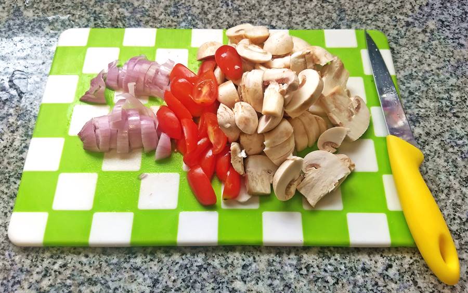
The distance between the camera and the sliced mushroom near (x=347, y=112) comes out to 44.2 cm.
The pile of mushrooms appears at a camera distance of 41.6 cm.
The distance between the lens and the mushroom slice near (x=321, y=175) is 41.5 cm.
